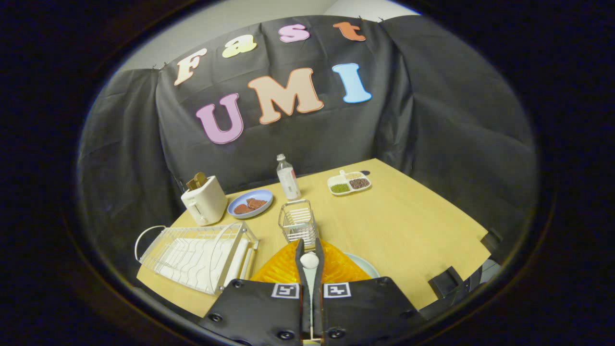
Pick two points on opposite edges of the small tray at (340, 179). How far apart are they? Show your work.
True span ≈ 16.8 cm
Edge pixels: (327, 186), (366, 176)
Span in pixels = sqrt((366 - 327)^2 + (186 - 176)^2) = 40 px
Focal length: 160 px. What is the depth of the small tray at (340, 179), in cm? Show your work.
Distance from the camera = focal length * true span / span in pixels = 160 * 16.8 / 40 = 67.2 cm
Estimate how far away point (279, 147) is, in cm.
84.0
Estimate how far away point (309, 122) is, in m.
0.799
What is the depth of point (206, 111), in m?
0.717
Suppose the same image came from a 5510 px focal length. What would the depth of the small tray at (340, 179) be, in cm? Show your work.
Distance from the camera = focal length * true span / span in pixels = 5510 * 16.8 / 40 = 2314.2 cm
